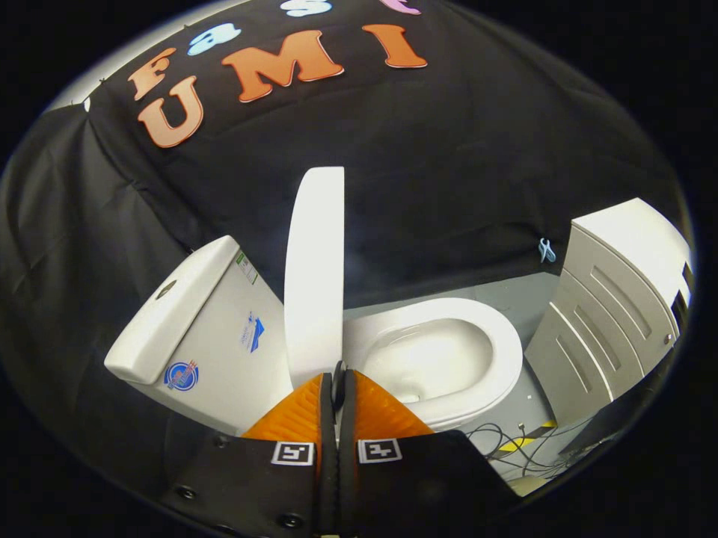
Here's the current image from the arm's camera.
Query: Can you tell if the tank near (203, 329) is closer to the camera than the bowl near (434, 359)? Reply YES or NO.
Result: YES
Query: i need the depth for the spot at (446, 122)
Use a full sentence.
Result: From the viewpoint of this photo, the spot at (446, 122) is 0.740 m away.
Query: I want to know how far the spot at (323, 410) is from the tank near (203, 329). Use a full sentence.
Result: Going straight from the spot at (323, 410) to the tank near (203, 329) covers 0.290 m.
Query: Would you say the grey floor near (528, 299) lies more than 0.5 m from where the camera is? Reply YES or NO.
Result: YES
Query: Work out how far the white toilet lid near (315, 276) is from the grey floor near (528, 299). Reply in plain English.
Result: Straight-line distance, the white toilet lid near (315, 276) to the grey floor near (528, 299): 1.204 m.
Query: Compare the white toilet lid near (315, 276) with the spot at (243, 408): which one is closer to the camera? Use a full sentence.
Result: In the depth comparison of the white toilet lid near (315, 276) and the spot at (243, 408), the closer one is the white toilet lid near (315, 276).
Query: The spot at (168, 358) or the spot at (323, 410): which one is farther away from the camera? Use a full sentence.
Result: Comparing how far the spot at (168, 358) and the spot at (323, 410) are from the camera, the farther is the spot at (168, 358).
Query: Which of these is closer to the viewer: the spot at (191, 300) or the spot at (138, 288)? Use a full sentence.
Result: When the spot at (191, 300) and the spot at (138, 288) are compared by distance to the camera, the closer is the spot at (191, 300).
